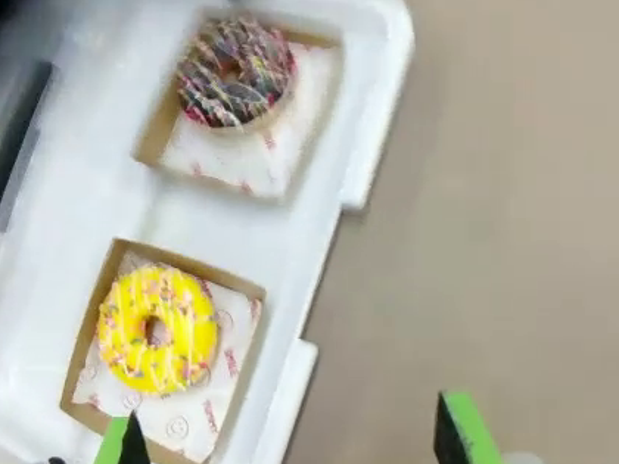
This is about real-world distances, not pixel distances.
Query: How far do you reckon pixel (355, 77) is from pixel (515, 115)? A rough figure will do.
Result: approximately 13 centimeters
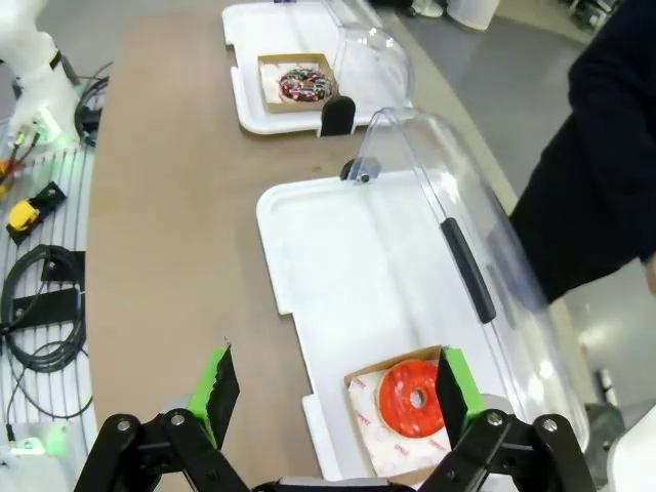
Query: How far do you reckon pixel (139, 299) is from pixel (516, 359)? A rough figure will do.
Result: approximately 43 centimeters
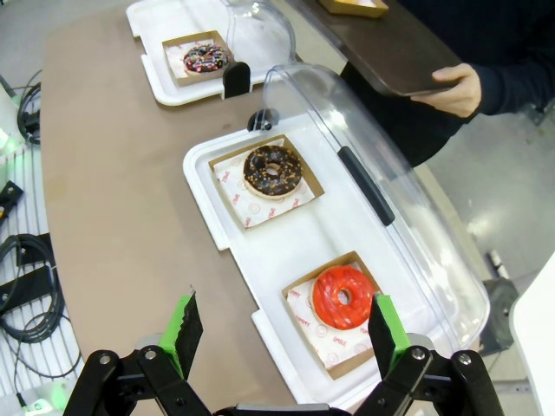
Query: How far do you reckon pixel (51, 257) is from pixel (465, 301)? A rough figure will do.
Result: approximately 70 centimeters
